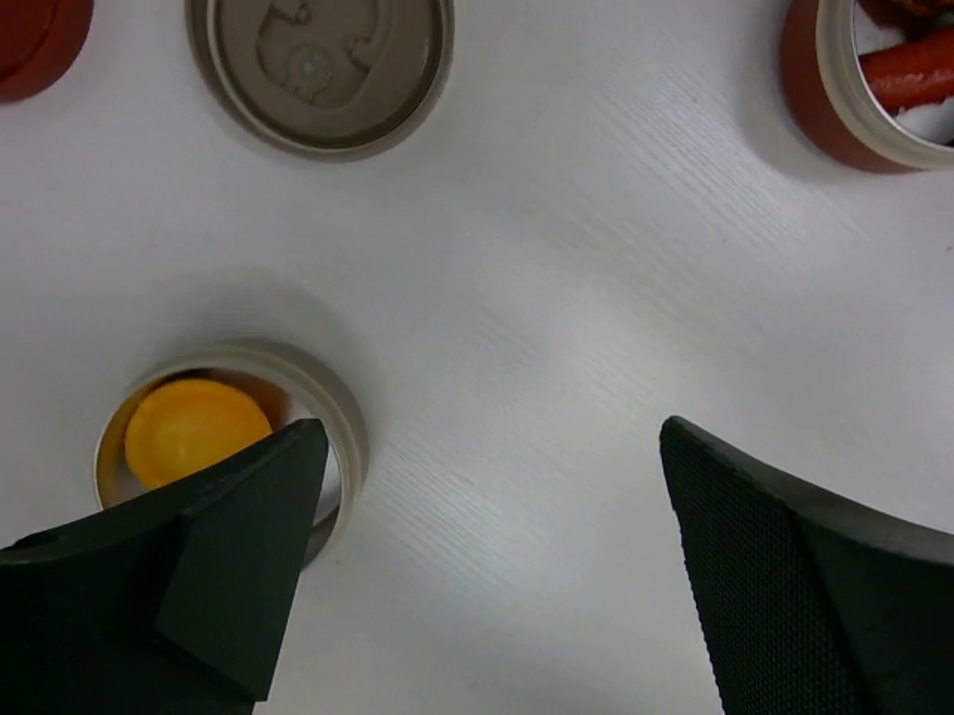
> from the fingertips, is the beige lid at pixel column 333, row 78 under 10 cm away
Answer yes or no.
no
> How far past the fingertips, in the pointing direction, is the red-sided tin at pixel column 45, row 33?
Something like 189 mm.
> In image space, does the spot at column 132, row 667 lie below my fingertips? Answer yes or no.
Yes.
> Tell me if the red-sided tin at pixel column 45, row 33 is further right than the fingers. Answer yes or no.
no
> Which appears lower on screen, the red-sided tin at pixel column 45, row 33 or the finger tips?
The finger tips are lower in the image.
